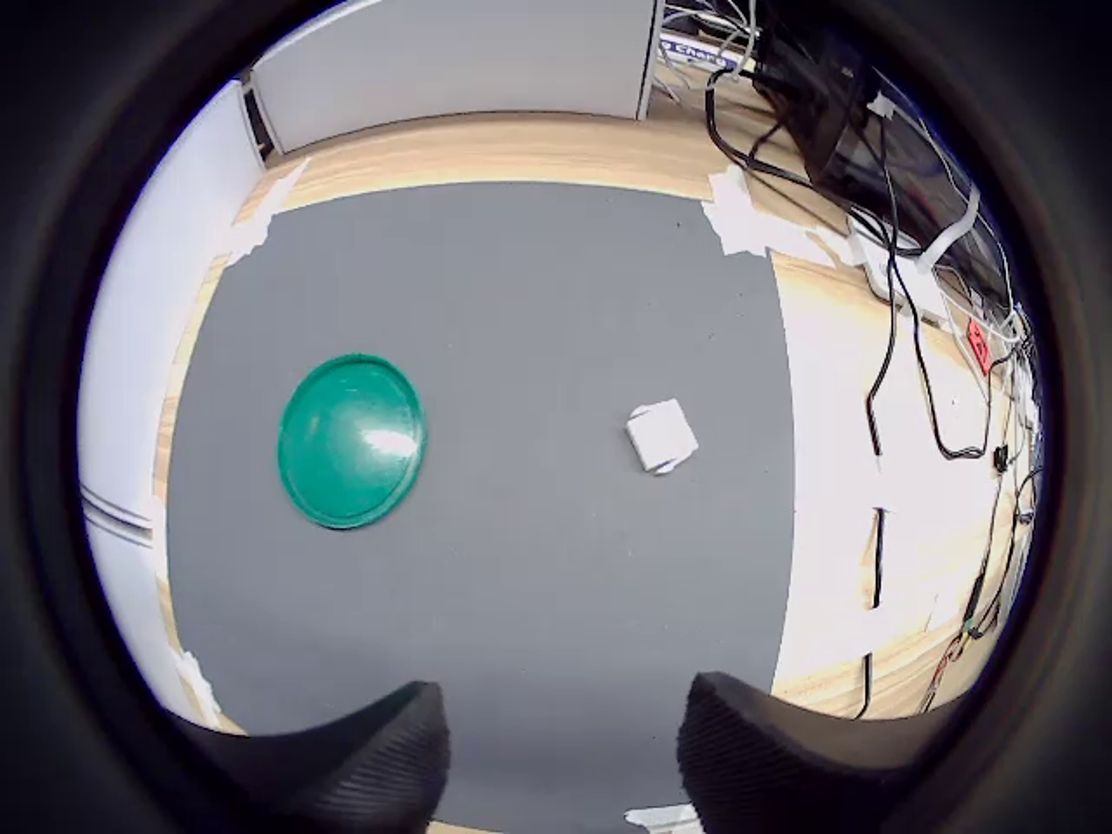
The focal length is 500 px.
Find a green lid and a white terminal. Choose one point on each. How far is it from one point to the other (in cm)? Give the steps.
Green lid: pixel (348, 440), depth: about 21.9 cm
White terminal: pixel (661, 435), depth: about 21.2 cm
Difference in the image plane: about 14.6 cm
Depth difference = 21.9 - 21.2 = 0.7 cm
Straight-line distance = sqrt(difference in the image plane^2 + depth difference^2) = sqrt(14.6^2 + 0.7^2) = 14.6 cm
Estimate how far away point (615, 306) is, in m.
0.24
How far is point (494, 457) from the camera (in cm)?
22.0
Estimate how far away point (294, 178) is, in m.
0.28
